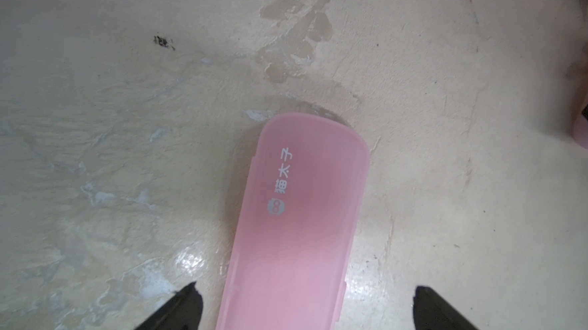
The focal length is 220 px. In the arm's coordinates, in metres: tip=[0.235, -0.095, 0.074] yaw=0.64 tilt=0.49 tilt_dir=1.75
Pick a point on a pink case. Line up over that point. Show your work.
Pink case: pixel (285, 286)
Spot straight below the gripper: (295, 256)
Offset right in the image ~ -0.006 m
Offset up in the image ~ -0.018 m
Image right, in the arm's axes = (cos(yaw), sin(yaw)) = (cos(0.64), sin(0.64)) = (0.802, 0.597)
Image up, in the arm's axes = (-sin(yaw), cos(yaw)) = (-0.597, 0.802)
Move = offset right * image right + offset up * image up = -0.006 * (0.802, 0.597) + (-0.018) * (-0.597, 0.802) = (0.006, -0.018) m
Goal = tip + move = (0.235, -0.095) + (0.006, -0.018) = (0.241, -0.113) m
Length of the move = sqrt(0.006**2 + (-0.018)**2) = 0.019 m
Already lined up (within 0.02 m)? 0.019 < 0.02, so yes
